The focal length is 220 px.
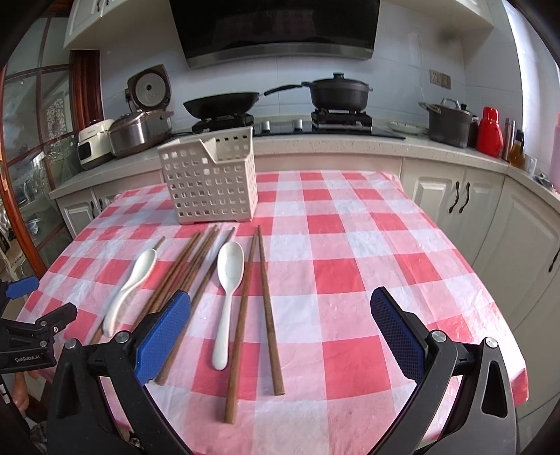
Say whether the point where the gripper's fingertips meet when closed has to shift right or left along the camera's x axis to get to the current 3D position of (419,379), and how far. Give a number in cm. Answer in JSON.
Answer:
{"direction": "right", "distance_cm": 4.9}

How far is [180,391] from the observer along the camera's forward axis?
13.5 cm

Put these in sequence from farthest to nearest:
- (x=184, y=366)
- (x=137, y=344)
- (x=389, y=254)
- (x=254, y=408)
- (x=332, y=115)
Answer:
(x=332, y=115) > (x=389, y=254) > (x=184, y=366) > (x=254, y=408) > (x=137, y=344)

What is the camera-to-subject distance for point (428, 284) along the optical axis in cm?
21.9

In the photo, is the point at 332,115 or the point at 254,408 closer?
the point at 254,408

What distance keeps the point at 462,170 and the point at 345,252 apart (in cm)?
66.5

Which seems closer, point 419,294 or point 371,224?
point 419,294

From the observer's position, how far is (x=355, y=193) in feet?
1.449

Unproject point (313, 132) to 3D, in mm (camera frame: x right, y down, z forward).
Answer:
(96, -296, 593)

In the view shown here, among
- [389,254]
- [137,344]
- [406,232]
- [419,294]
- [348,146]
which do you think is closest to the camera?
[137,344]

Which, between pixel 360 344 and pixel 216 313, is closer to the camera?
pixel 360 344

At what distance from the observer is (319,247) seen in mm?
295

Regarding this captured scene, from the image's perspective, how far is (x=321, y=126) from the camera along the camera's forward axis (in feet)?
2.292

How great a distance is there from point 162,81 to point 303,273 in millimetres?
1158

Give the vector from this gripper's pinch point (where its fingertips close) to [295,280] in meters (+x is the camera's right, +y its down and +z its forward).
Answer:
(0.016, 0.021, 0.118)

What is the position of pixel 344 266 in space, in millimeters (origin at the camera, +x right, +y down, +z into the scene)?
(79, 44, 261)

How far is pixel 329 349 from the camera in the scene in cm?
17.2

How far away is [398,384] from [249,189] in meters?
0.322

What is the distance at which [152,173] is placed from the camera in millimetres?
584

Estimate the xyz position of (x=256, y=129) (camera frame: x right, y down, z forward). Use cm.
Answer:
(-9.5, -39.5, 77.0)

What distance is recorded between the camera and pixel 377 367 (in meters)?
0.149

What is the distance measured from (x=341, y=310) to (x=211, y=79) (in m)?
1.195

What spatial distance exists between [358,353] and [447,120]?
2.836 feet

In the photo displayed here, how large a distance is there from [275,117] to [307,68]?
31.9cm

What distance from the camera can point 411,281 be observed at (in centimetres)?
22.7

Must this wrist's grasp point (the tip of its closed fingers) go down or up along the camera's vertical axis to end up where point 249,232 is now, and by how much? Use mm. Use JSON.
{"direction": "up", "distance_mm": 35}

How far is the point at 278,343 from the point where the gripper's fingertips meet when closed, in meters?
0.085
